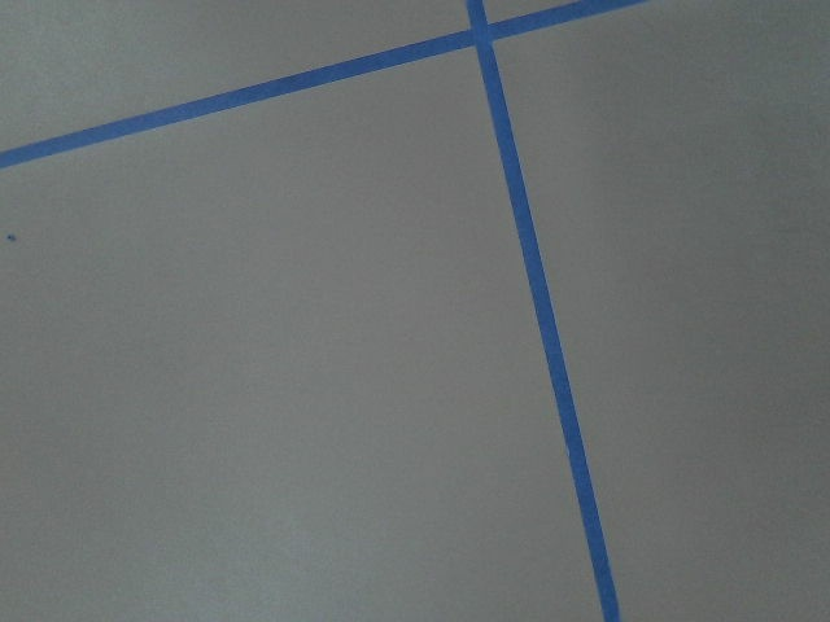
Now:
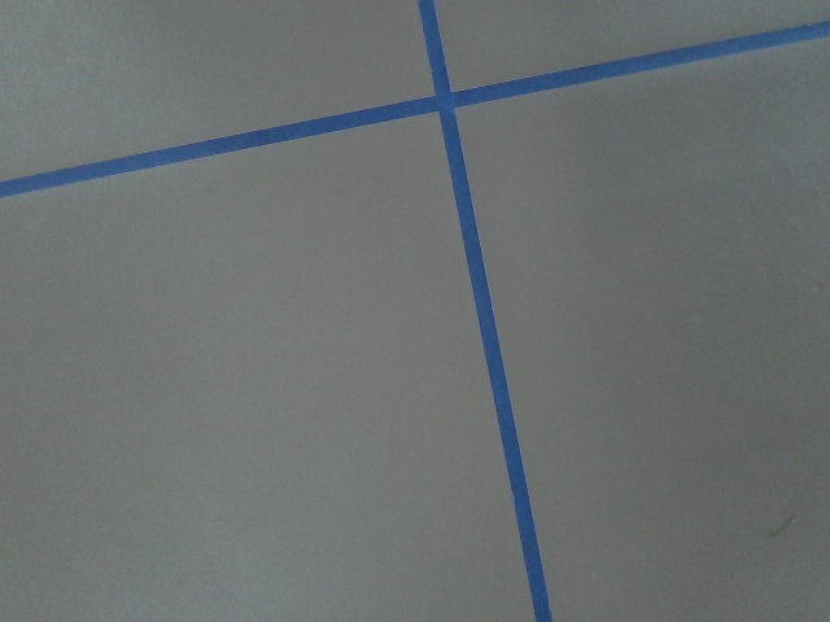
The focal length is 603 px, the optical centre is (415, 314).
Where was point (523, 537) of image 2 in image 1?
[578, 491]
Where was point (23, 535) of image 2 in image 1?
[73, 501]
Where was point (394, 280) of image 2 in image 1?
[434, 229]
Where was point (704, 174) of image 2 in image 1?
[767, 99]
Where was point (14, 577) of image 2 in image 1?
[67, 542]
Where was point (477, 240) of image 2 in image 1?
[521, 182]
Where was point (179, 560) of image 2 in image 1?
[227, 522]
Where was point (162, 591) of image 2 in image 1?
[212, 553]
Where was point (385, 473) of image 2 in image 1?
[432, 430]
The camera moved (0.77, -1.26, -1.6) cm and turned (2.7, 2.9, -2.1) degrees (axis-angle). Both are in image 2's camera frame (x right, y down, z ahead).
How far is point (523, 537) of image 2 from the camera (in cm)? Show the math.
Match in image 1: (578, 491)
Lens distortion: small
Without the rotation = (578, 491) rotated by (-2.7, -2.9, 2.1) degrees = (541, 525)
Parallax in x = 541 - 523 = 18 px
Pixels from centre = 541 - 415 = 126 px
Depth = (focal length · move right - pixels from centre · move ahead) / parallax = (603 · 0.77 - 126 · (-1.6)) / 18 = (464.31 - (-201.6)) / 18 = 665.91 / 18 = 37.0 cm
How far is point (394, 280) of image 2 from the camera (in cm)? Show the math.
Match in image 1: (434, 229)
Lens distortion: small
Without the rotation = (434, 229) rotated by (-2.7, -2.9, 2.1) degrees = (406, 258)
Parallax in y = 258 - 280 = -22 px
Pixels from centre = 258 - 314 = -56 px
Depth = (focal length · move down - pixels from centre · move ahead) / parallax = (603 · (-1.26) - (-56) · (-1.6)) / (-22) = (-759.78 - 89.6) / (-22) = -849.38 / (-22) = 38.6 cm
